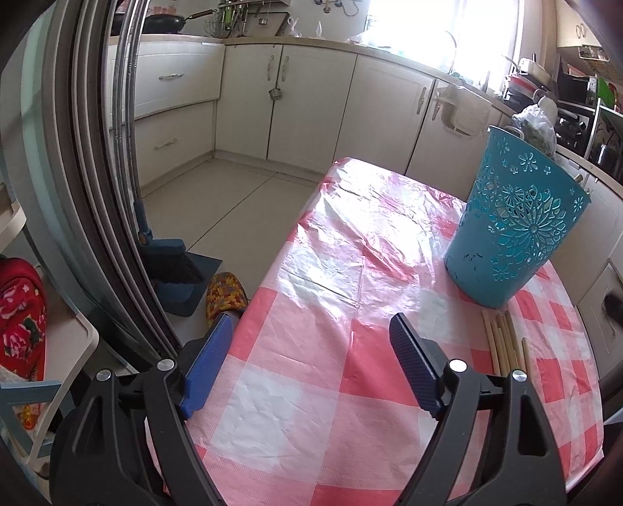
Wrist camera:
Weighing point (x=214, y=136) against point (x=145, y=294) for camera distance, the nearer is point (x=145, y=294).
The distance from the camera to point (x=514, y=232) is 14.6cm.
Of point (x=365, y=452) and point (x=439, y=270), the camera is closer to point (x=365, y=452).
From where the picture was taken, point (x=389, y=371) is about 13.4cm away.
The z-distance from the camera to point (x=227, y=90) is 104.0cm.
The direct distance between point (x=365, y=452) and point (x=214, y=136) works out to 153.6cm.
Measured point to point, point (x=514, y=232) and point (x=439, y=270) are 9.5cm apart.
